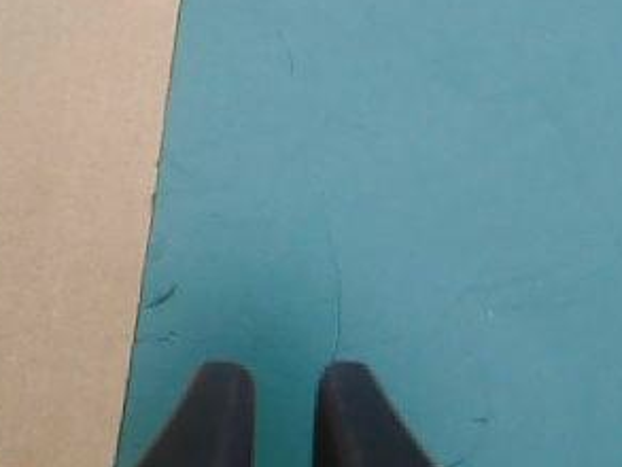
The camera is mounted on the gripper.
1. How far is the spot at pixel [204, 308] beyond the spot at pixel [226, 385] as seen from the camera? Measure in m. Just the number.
0.167
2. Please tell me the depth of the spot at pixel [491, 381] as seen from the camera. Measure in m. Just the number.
0.280
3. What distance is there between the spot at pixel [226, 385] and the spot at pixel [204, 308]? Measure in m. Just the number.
0.168
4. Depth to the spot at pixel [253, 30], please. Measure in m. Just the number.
0.286
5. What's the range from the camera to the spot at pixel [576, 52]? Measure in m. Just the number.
0.290
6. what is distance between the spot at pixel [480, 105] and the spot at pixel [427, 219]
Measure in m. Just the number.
0.035
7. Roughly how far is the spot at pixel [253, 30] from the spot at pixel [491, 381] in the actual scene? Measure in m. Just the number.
0.114
